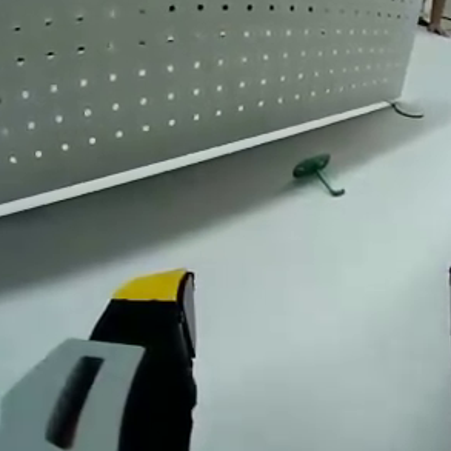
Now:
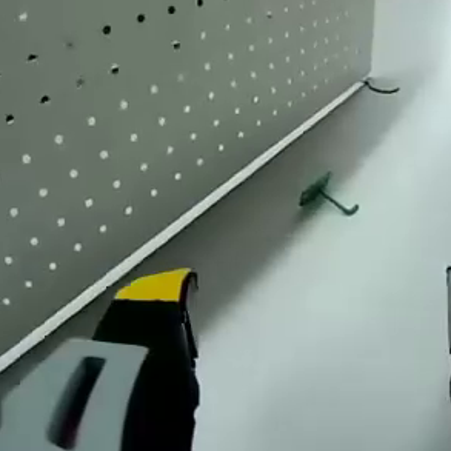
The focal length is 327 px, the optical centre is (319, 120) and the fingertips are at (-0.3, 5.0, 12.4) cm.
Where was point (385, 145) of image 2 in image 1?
[394, 155]
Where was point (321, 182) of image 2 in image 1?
[319, 162]
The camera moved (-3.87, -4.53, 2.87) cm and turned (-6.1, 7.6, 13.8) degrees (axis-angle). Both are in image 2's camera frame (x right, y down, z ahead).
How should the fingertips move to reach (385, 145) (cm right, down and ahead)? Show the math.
Match in image 1: (394, 155)
Lens distortion: small
Corrected for the turn = (394, 155) rotated by (6.1, -7.6, -13.8) degrees = (352, 107)
Shift in y = 107 − 145 = -38 px
Pixels from centre = 107 − 120 = -13 px
Depth = (focal length × move down − pixels from centre × move ahead) ÷ shift = (327 × (-4.53) − (-13) × 2.87) ÷ (-38) = (-1481.31 − (-37.31)) ÷ (-38) = -1444 ÷ (-38) = 38.0 cm
Right of the camera ≈ 7.8 cm
Down from the camera ≈ 2.9 cm
Offset = (right, down, depth) − fingertips = (7.8, 2.9, 38.0) − (-0.3, 5.0, 12.4) = (8.1, -2.1, 25.6) cm
Between the fingers? no
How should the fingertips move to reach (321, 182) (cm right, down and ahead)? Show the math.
Match in image 1: (319, 162)
Lens distortion: small
Corrected for the turn = (319, 162) rotated by (6.1, -7.6, -13.8) degrees = (282, 131)
Shift in y = 131 − 182 = -51 px
Pixels from centre = 131 − 120 = 11 px
Depth = (focal length × move down − pixels from centre × move ahead) ÷ shift = (327 × (-4.53) − 11 × 2.87) ÷ (-51) = (-1481.31 − 31.57) ÷ (-51) = -1512.88 ÷ (-51) = 29.7 cm
Right of the camera = (x − centre x) × depth ÷ focal length = (321 − 319) × 29.7 ÷ 327 = 0.2 cm
Down from the camera = (y − centre y) × depth ÷ focal length = (182 − 120) × 29.7 ÷ 327 = 5.6 cm
Offset = (right, down, depth) − fingertips = (0.2, 5.6, 29.7) − (-0.3, 5.0, 12.4) = (0.5, 0.6, 17.3) cm
Between the fingers? no
